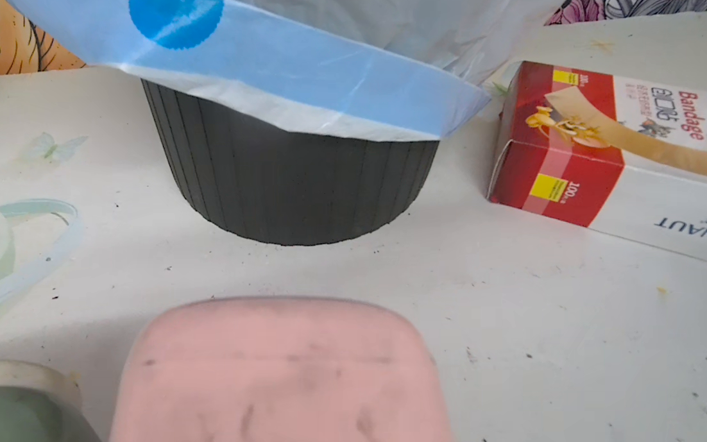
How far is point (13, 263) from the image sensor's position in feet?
0.727

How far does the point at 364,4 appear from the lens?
150mm

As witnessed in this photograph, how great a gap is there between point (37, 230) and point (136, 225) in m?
0.061

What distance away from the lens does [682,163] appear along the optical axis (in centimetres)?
26.0

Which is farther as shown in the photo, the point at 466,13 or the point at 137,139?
the point at 137,139

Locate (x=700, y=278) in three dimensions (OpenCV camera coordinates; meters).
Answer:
(0.181, 0.028, 0.265)

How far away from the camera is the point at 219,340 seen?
0.064 meters

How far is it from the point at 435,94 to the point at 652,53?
37.4 centimetres

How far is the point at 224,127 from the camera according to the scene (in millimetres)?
194

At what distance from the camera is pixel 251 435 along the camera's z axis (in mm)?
56

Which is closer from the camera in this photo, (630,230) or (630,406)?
(630,406)

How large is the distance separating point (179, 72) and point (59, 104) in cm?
27.3

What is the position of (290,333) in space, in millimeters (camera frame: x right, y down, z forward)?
(-10, 16, 66)

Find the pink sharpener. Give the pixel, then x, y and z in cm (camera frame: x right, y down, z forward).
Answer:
[280, 435], at (-1.0, 2.7, 5.7)

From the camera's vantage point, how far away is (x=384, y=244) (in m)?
0.259

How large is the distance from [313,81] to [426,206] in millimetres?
143

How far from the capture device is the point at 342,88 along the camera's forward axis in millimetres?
167

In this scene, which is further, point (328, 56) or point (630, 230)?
point (630, 230)
